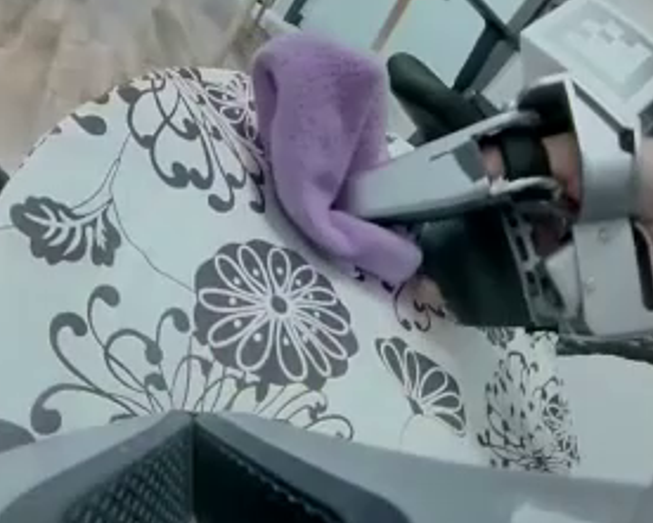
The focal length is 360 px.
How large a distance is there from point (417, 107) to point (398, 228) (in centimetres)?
71.7

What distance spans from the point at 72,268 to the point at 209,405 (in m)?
0.06

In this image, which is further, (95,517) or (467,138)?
(467,138)

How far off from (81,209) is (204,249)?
0.153ft

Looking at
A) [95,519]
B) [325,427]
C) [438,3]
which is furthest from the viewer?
[438,3]

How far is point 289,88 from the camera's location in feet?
0.49

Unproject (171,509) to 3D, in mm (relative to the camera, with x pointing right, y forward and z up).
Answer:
(-38, 84, -72)

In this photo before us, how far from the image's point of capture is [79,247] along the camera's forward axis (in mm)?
82

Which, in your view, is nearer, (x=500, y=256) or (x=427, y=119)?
(x=500, y=256)

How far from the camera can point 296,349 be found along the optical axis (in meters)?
0.14

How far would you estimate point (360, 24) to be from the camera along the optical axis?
2.17 metres

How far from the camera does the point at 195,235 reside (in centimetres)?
12.1

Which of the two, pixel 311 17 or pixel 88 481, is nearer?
pixel 88 481

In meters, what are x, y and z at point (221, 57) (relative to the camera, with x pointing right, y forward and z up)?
(-0.362, 1.223, 0.794)

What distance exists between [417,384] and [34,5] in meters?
1.54

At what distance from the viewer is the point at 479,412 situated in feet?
0.66

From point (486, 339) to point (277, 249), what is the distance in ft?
0.55

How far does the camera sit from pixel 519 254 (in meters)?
0.18

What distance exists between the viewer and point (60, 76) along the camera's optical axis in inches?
26.99

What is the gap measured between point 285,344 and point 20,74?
3.223ft

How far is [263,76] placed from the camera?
15.1 cm

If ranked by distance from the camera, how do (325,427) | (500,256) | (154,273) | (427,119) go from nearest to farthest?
(154,273) < (325,427) < (500,256) < (427,119)

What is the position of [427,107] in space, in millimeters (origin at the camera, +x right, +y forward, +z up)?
(235, 785, 330)
